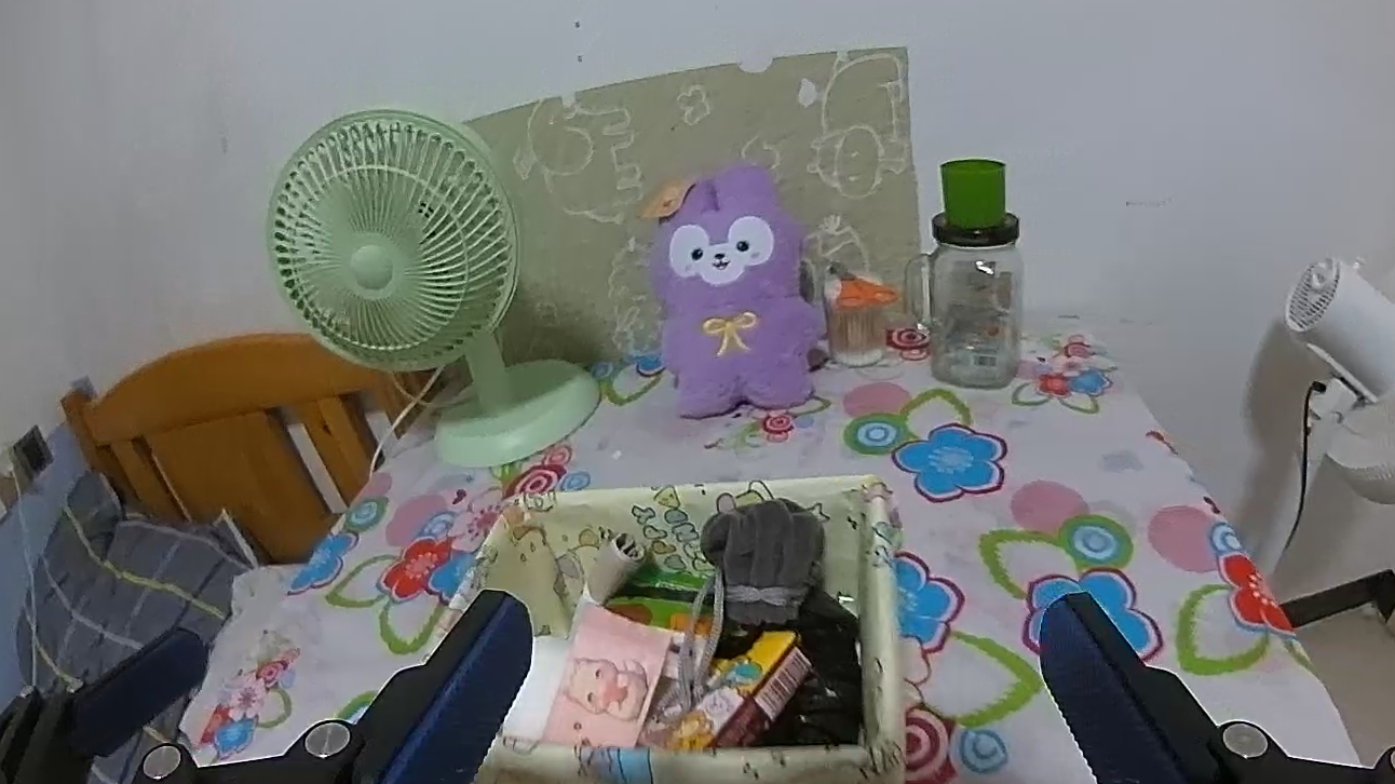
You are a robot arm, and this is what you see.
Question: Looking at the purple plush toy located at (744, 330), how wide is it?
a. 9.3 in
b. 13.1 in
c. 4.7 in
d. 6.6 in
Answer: c

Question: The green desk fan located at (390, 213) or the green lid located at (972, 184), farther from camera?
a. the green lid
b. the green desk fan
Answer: a

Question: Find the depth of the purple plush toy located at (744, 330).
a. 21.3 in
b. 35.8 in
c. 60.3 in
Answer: a

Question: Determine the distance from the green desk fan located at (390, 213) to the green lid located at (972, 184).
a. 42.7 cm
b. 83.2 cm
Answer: a

